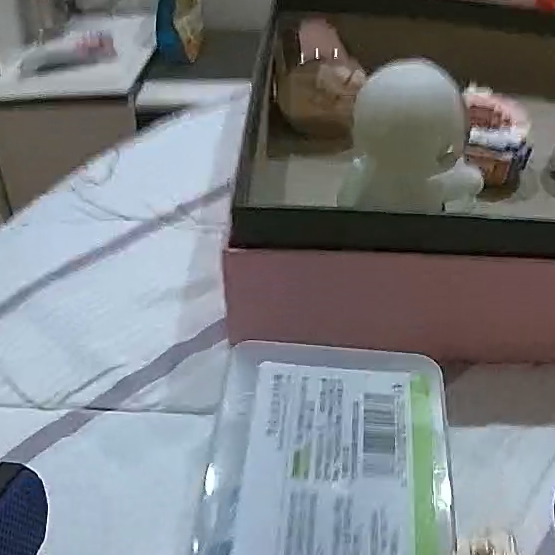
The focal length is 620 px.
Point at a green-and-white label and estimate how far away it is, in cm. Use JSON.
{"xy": [335, 540], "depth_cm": 12.5}
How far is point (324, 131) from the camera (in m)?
0.298
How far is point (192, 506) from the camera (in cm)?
15.9
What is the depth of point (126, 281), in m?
0.224
